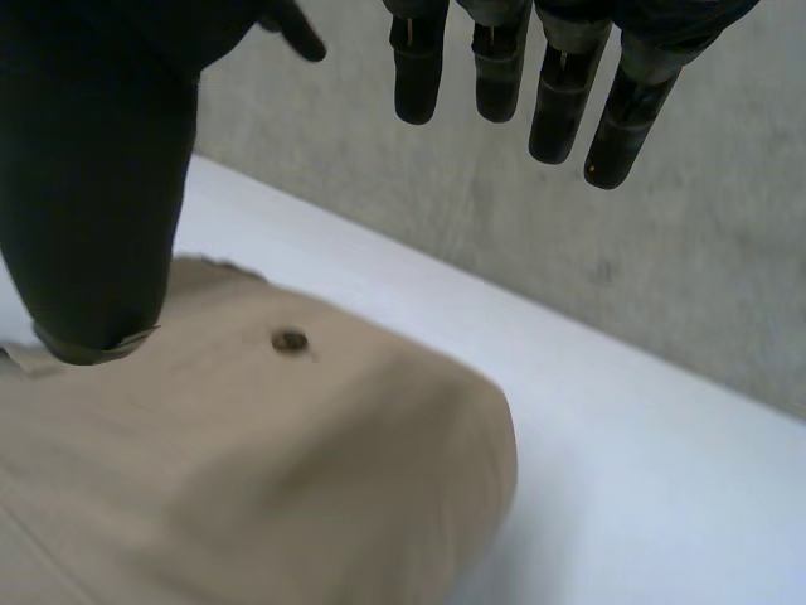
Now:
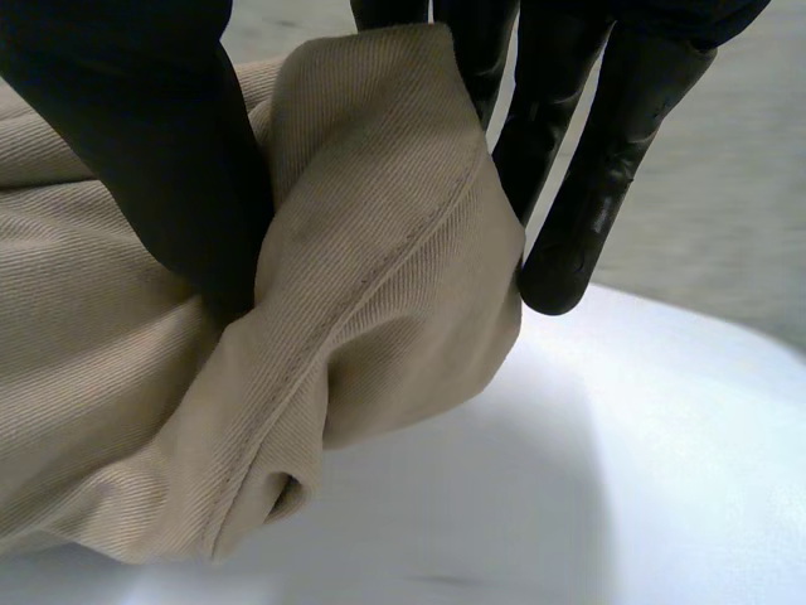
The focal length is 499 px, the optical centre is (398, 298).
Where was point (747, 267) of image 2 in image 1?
out of view
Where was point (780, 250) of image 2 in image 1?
out of view
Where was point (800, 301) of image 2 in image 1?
out of view
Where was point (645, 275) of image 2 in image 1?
out of view
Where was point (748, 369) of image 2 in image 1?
out of view
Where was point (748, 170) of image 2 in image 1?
out of view
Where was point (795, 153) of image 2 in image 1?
out of view
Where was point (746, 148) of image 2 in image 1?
out of view
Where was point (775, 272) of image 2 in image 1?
out of view
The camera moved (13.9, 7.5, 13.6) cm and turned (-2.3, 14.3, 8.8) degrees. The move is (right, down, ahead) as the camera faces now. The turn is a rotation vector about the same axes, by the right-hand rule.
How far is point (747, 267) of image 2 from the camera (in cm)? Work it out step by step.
In image 1: out of view, so can't triangulate
Estimated depth ≈ 44.1 cm
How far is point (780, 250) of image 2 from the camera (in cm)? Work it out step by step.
In image 1: out of view, so can't triangulate
Estimated depth ≈ 43.0 cm
